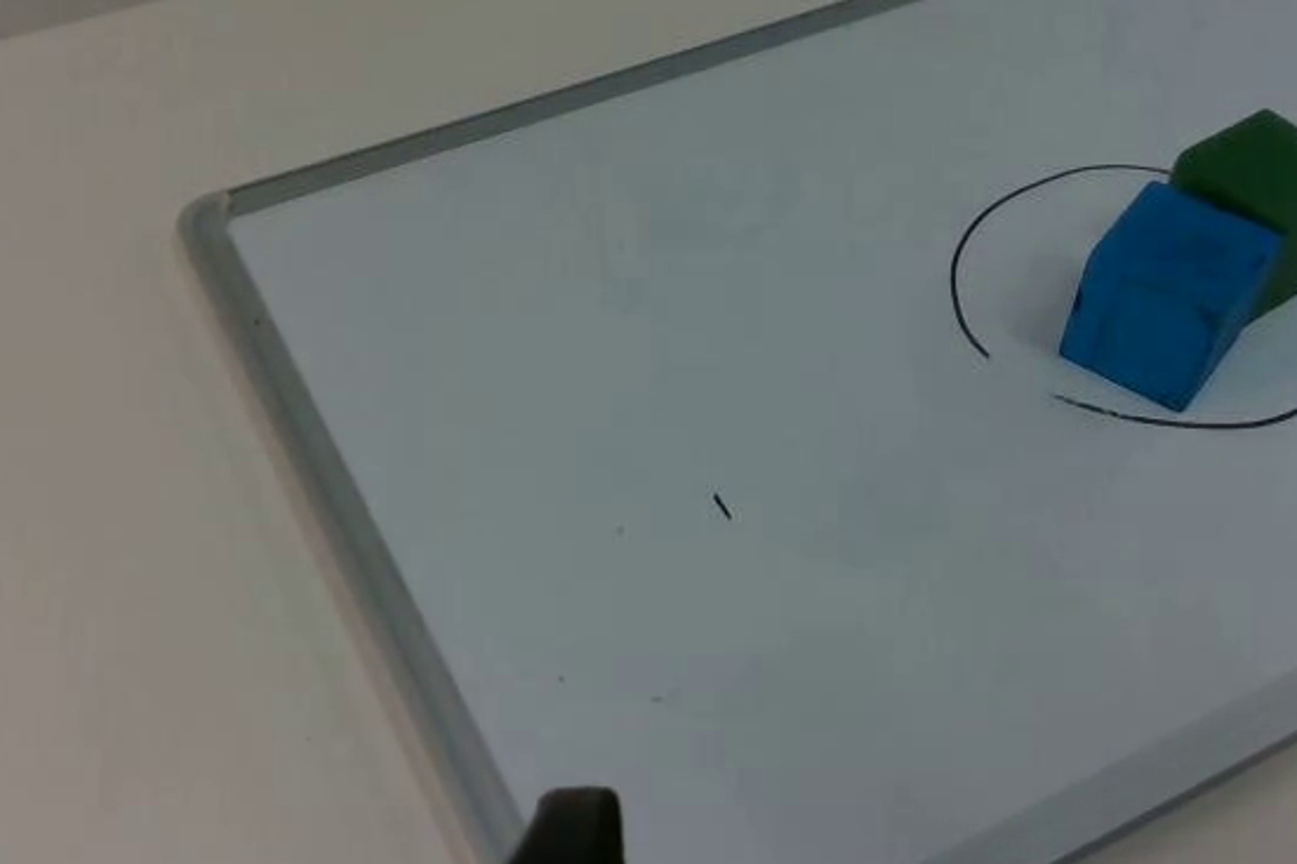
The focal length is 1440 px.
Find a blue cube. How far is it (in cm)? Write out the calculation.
Position in the image: (1175, 276)
Edge pixels: (1123, 384), (1208, 205)
Size in pixels = sqrt((1208 - 1123)**2 + (384 - 205)**2) = 198 px
True size ~ 6.6 cm
Depth = focal length * true size / size in pixels = 1440 * 6.6 / 198 = 48.0 cm
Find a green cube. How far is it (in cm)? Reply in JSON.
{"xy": [1258, 170], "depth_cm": 51.3}
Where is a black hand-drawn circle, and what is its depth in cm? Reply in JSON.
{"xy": [956, 267], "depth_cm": 56.1}
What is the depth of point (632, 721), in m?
0.43
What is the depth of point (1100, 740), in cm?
42.9
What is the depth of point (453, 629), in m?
0.46
